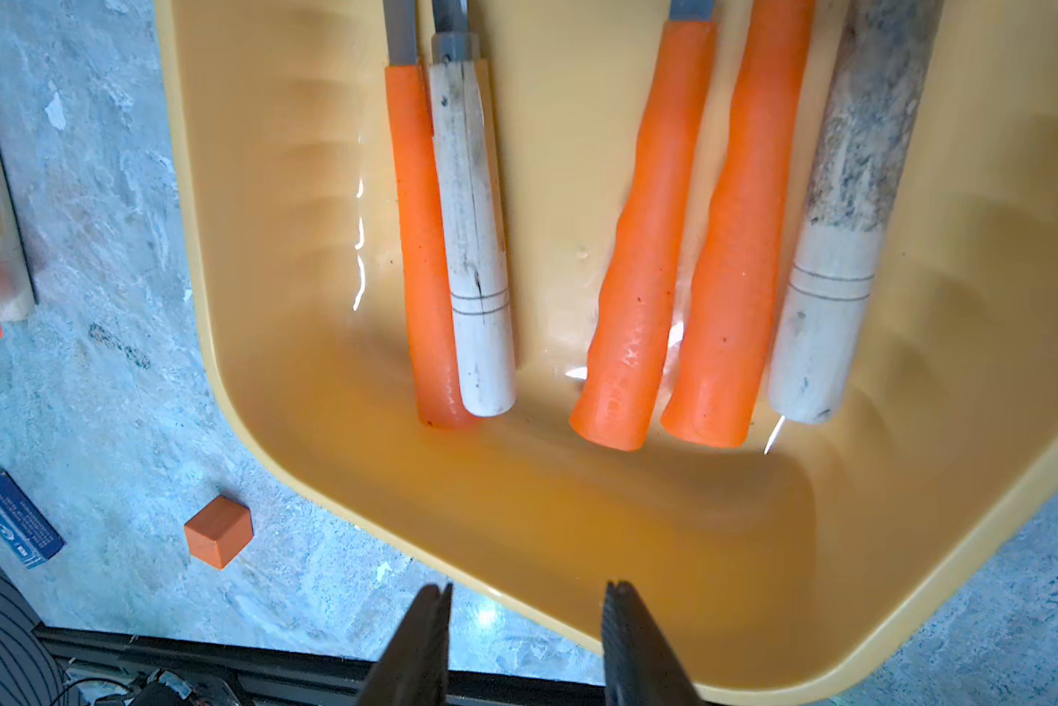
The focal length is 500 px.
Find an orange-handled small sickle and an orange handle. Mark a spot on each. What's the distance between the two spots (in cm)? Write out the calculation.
Orange-handled small sickle: pixel (410, 117), depth ~ 18.4 cm
Orange handle: pixel (610, 420), depth ~ 19.8 cm
Difference in the image plane ~ 13.0 cm
Depth difference = 19.8 - 18.4 = 1.4 cm
Distance = sqrt(difference in the image plane**2 + depth difference**2) = sqrt(13.0**2 + 1.4**2) = 13.1 cm
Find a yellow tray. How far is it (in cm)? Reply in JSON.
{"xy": [1049, 283], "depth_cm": 11.4}
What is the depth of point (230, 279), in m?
0.188
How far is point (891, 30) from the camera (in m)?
0.128
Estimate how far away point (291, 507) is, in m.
0.348
